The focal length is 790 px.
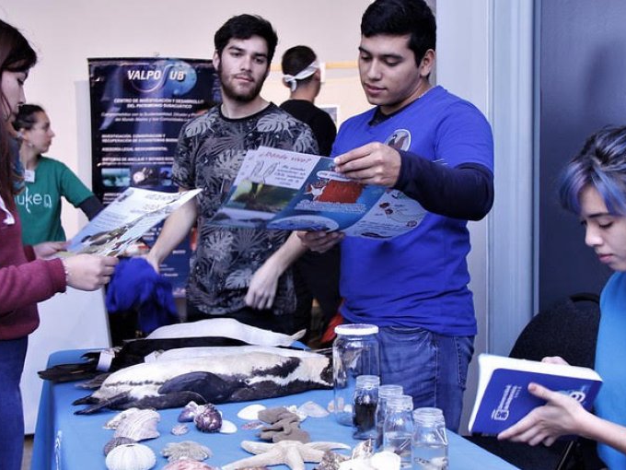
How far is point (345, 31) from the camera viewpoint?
6041mm

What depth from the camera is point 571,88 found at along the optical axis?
2.60 meters

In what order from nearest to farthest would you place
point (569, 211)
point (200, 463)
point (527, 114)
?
1. point (200, 463)
2. point (569, 211)
3. point (527, 114)

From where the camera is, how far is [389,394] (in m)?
1.30

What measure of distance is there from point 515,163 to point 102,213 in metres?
1.52

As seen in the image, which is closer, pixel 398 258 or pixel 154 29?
pixel 398 258

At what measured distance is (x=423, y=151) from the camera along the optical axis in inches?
74.7

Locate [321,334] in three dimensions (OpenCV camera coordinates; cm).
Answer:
(5, 59, 465)

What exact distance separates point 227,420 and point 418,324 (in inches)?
21.5

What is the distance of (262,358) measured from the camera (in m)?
1.79

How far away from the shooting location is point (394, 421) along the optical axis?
1.28m

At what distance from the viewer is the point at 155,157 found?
5498 millimetres

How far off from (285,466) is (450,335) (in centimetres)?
71

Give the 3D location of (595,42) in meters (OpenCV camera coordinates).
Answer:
(0.86, -0.59, 2.46)

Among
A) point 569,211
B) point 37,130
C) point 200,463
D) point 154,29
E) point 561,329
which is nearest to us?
point 200,463

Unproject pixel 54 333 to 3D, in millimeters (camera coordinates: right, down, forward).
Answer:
(-1266, 481, 3840)

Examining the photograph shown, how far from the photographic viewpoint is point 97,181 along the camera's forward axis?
214 inches

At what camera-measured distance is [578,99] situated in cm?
255

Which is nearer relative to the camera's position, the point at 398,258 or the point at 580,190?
the point at 580,190

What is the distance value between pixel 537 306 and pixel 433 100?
46.1 inches

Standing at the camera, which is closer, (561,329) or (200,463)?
(200,463)

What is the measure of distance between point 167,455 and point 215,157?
1.24 meters

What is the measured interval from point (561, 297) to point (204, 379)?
1.46m
